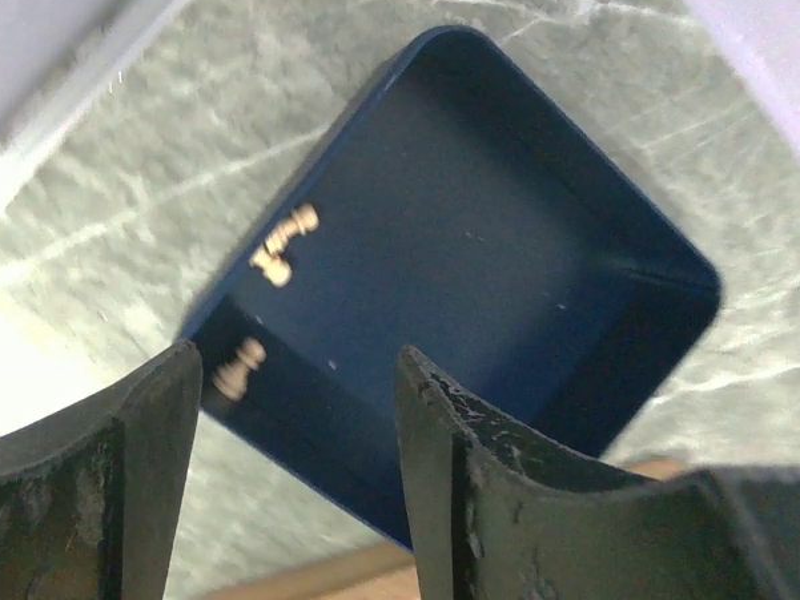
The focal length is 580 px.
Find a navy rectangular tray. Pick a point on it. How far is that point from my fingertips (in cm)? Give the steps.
Where the fingertips would meet: pixel (295, 352), depth ≈ 14.9 cm
Navy rectangular tray: pixel (491, 254), depth ≈ 29.4 cm
Forward = object depth - fingertip depth = 29.4 - 14.9 = 14.5 cm
Right of the fingertips ≈ 9.4 cm
Down from the fingertips ≈ -3.3 cm
Distance = √(forward² + right² + down²) = √(14.5² + 9.4² + (-3.3)²) = 17.6 cm
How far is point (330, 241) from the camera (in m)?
0.280
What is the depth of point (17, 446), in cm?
8.1
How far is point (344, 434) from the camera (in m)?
0.297
